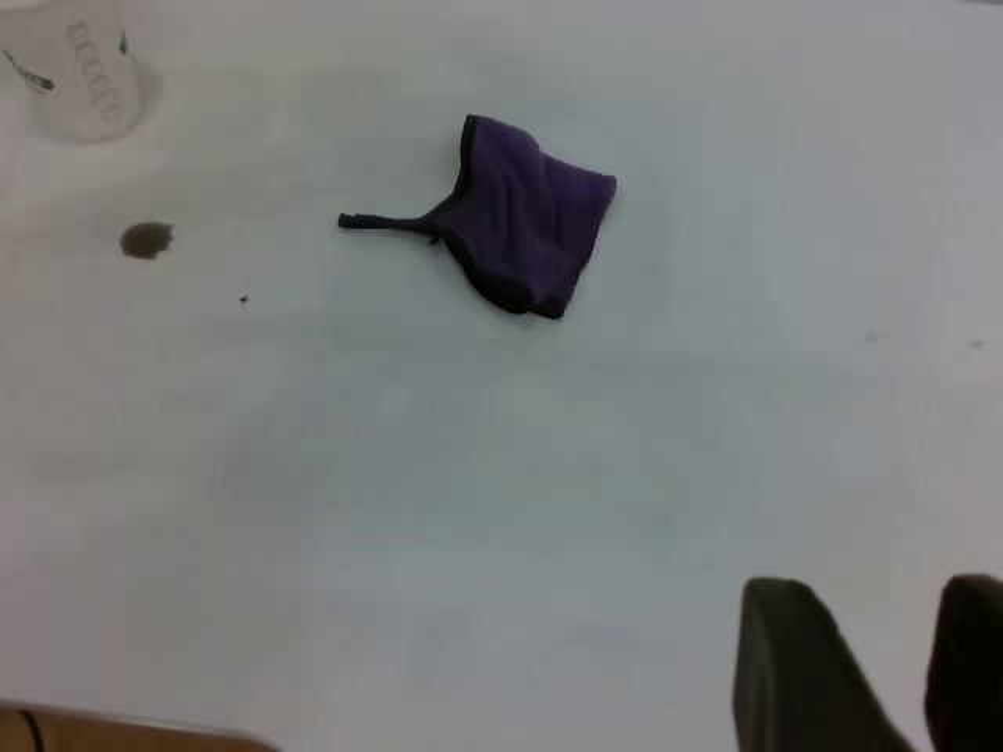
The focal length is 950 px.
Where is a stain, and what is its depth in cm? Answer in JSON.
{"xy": [148, 238], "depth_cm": 61.6}
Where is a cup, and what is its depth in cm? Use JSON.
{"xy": [65, 46], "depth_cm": 60.1}
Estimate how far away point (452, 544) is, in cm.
50.4
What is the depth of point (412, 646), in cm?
47.6
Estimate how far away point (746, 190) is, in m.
0.635
